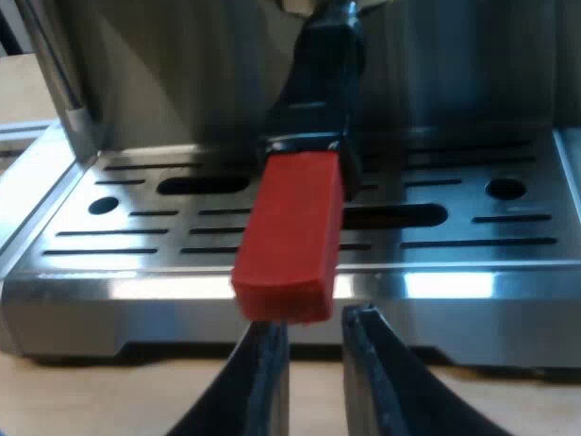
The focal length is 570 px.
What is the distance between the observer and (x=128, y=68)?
0.348m

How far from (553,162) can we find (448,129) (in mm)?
62

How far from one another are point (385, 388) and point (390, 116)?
0.876 ft

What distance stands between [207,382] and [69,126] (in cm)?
19.5

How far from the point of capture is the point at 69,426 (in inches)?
11.51

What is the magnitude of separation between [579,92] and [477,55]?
0.058 meters

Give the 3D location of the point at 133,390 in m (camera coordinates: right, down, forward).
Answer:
(-0.081, 0.089, 0.302)

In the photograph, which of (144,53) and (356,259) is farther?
(144,53)

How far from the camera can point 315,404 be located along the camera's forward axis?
27.3 cm

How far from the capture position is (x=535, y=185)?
27.8 centimetres

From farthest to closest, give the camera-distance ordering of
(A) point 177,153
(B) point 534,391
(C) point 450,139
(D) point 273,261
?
(A) point 177,153 > (C) point 450,139 > (B) point 534,391 > (D) point 273,261

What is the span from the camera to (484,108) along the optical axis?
0.320 m

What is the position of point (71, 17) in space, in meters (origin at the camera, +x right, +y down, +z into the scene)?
(-0.124, -0.114, 0.334)

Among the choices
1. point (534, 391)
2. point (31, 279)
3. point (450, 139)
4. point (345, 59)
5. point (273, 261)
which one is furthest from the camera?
point (450, 139)

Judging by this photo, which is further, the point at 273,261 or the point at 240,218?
the point at 240,218

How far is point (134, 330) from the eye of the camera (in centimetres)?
28.8

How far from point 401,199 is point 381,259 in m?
0.044

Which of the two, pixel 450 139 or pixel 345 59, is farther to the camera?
pixel 450 139

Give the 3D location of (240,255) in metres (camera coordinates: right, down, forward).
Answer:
(-0.011, 0.008, 0.130)

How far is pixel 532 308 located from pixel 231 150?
0.204 m

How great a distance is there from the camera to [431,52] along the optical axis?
30.8 cm

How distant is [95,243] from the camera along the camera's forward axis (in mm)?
312

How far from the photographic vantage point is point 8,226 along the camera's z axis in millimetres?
352
